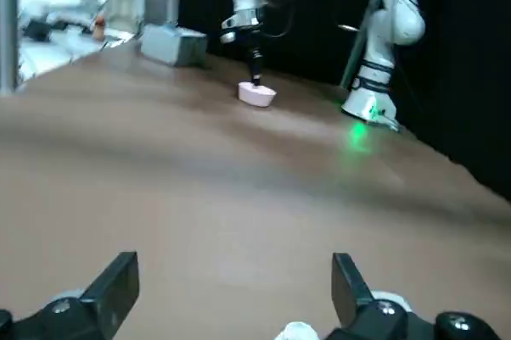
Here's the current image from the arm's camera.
**Question:** Looking at the image, does the upright vitamin box at x=295, y=337 sit to the right of the end effector?
**Answer:** yes

**Question:** How far ahead of the fingertips, along the gripper's axis, is the upright vitamin box at x=295, y=337?
**Answer:** approximately 2.7 inches

